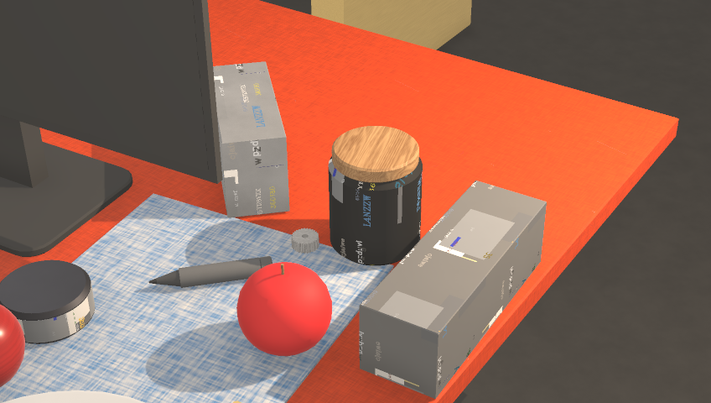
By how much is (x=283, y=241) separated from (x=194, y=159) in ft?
0.466

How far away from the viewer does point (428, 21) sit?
2.847 meters

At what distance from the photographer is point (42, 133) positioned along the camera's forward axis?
1.326 metres

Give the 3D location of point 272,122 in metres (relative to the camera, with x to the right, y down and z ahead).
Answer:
(-0.084, -0.080, 1.160)

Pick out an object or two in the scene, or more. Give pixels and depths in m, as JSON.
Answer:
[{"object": "box", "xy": [251, 141], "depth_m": 1.132}]

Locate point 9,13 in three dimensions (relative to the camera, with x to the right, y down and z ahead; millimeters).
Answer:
(-324, -176, 1078)

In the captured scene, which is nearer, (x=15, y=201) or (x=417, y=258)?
(x=417, y=258)

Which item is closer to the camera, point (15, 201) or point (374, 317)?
point (374, 317)

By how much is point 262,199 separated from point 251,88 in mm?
127

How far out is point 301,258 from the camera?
1121 millimetres

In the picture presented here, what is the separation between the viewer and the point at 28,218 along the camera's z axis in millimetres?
1166

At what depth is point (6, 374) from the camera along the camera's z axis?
944 mm

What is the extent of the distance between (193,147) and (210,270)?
11.8 centimetres

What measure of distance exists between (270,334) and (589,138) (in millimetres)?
517

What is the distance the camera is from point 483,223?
1.047m

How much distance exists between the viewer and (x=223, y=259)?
112.0 centimetres

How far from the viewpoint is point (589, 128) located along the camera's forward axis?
4.360ft

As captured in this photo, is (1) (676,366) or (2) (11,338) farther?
(1) (676,366)
